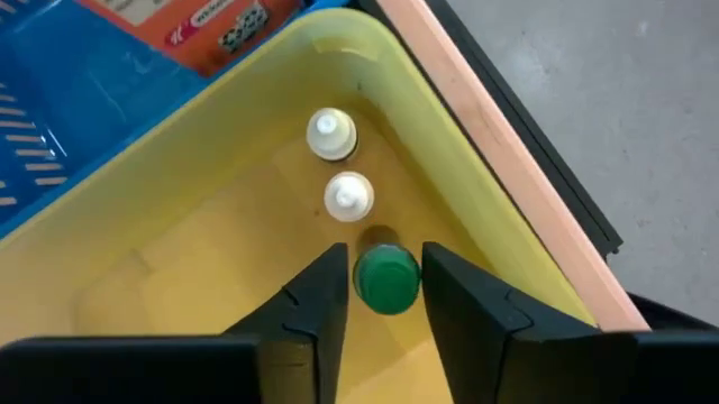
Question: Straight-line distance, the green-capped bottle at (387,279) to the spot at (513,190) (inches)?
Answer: approximately 3.5 in

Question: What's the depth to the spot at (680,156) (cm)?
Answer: approximately 95.4 cm

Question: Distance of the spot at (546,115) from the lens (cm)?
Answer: approximately 96.2 cm

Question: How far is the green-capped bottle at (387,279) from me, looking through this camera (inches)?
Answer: approximately 3.8 in

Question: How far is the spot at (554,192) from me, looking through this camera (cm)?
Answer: approximately 15.9 cm

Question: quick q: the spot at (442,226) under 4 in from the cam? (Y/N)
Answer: N

